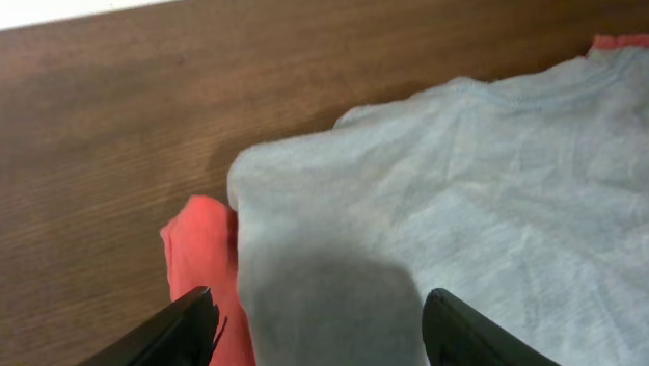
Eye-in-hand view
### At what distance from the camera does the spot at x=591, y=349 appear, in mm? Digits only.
114

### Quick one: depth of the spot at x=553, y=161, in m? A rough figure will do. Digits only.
0.15

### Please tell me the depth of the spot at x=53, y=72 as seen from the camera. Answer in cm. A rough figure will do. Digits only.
19

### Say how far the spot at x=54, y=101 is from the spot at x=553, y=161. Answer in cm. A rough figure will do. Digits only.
26

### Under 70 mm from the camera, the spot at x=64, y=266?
no

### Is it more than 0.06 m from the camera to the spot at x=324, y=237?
yes

